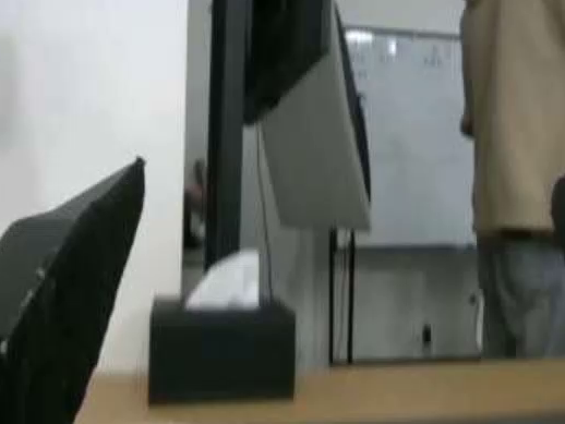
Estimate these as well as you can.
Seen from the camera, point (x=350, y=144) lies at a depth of 1.87 m.
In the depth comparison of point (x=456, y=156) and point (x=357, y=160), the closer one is point (x=357, y=160).
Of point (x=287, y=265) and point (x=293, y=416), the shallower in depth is point (x=293, y=416).
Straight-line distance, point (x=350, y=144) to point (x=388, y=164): 1.15 m.
